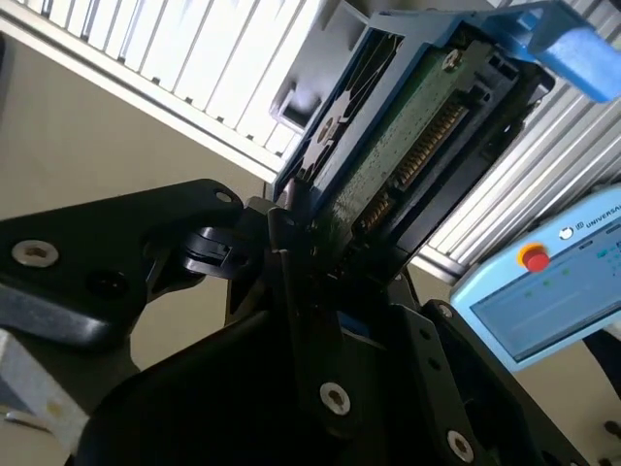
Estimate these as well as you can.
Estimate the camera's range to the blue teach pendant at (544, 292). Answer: Its depth is about 21.0 inches.
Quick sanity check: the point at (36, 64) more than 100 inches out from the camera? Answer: no
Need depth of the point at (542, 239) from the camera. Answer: The camera is 19.2 inches from the point at (542, 239).
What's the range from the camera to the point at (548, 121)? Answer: Roughly 17.5 inches.
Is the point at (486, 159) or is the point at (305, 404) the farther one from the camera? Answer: The point at (486, 159).
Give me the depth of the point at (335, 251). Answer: Estimated at 4.5 inches.
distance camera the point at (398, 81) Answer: The camera is 4.6 inches from the point at (398, 81).
